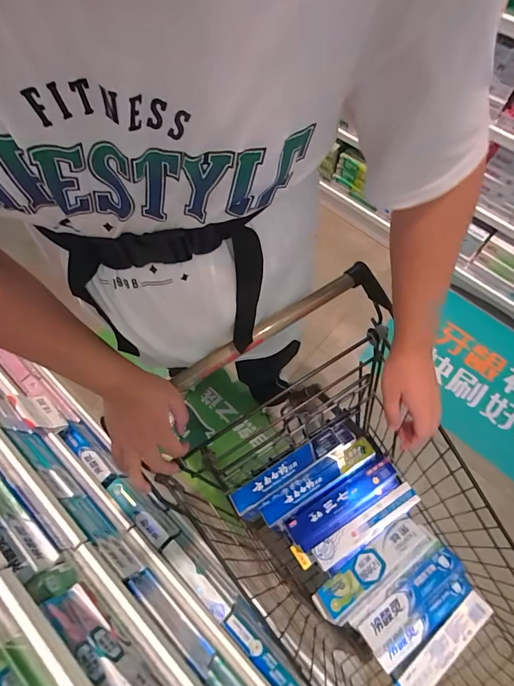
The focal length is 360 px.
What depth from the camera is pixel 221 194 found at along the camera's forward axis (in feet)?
0.916

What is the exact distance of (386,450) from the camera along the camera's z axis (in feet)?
2.795

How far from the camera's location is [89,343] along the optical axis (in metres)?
0.428

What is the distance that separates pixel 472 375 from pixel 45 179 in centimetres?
150.0

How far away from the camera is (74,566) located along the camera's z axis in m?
0.653

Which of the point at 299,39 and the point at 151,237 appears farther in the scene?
the point at 151,237

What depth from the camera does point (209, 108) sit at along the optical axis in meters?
0.217

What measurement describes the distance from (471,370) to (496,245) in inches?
18.23

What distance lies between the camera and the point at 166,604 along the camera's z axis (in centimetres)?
80.3

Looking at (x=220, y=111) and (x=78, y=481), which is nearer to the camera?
(x=220, y=111)

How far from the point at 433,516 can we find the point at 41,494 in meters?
0.834

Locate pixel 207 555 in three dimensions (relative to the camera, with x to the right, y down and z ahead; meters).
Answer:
(-0.144, 0.616, 1.043)

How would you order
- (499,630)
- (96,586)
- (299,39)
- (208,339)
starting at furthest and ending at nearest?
(499,630)
(96,586)
(208,339)
(299,39)

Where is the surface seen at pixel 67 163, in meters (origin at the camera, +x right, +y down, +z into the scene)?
(-0.124, -0.117, 0.235)

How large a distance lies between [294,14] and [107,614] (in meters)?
0.800

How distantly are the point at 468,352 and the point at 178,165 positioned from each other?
1448mm

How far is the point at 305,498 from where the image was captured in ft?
2.201

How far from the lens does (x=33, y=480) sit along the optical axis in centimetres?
76.1

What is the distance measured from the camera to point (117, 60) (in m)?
0.192

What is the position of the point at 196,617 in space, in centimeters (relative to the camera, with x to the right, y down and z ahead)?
(-14.3, 64.7, 85.0)

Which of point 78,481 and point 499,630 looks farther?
point 78,481

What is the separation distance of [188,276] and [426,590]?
0.714m

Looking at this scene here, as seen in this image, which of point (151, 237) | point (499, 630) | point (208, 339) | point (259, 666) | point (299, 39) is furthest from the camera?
point (259, 666)
